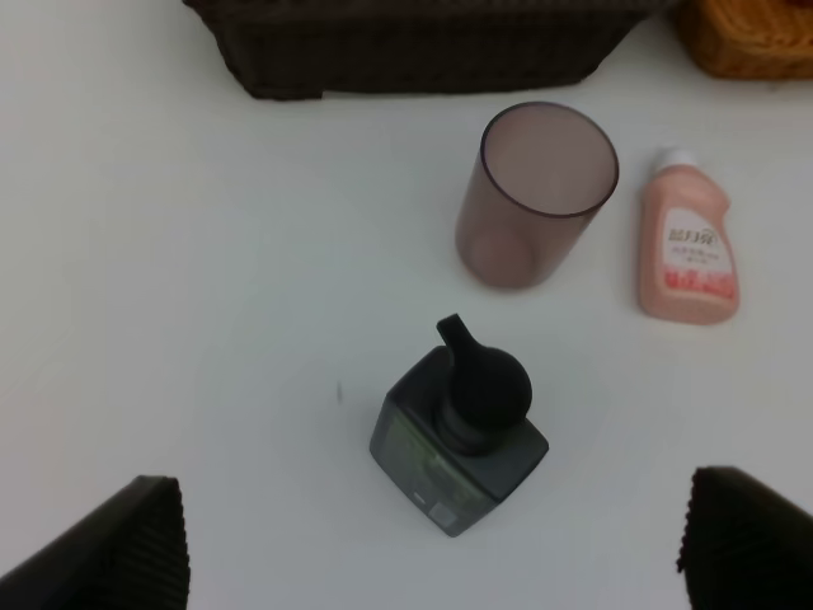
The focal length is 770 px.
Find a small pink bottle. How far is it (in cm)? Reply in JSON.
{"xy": [690, 285], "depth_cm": 44.8}
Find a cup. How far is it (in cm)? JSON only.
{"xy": [546, 168], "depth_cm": 40.2}
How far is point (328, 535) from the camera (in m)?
0.393
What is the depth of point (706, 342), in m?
0.475
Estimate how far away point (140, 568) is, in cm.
9.8
